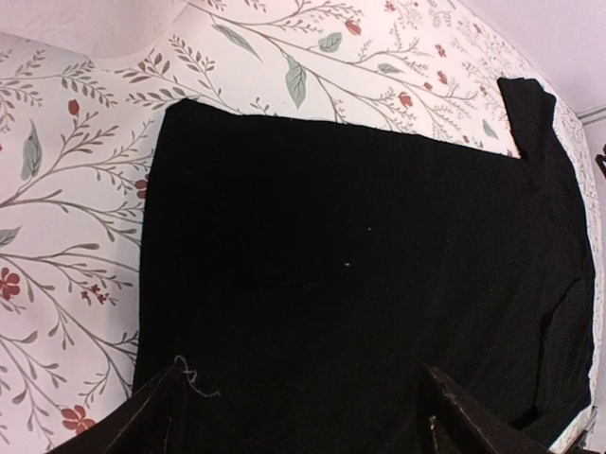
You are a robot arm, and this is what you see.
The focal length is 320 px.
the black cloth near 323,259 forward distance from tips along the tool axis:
9.3cm
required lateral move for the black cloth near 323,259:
right
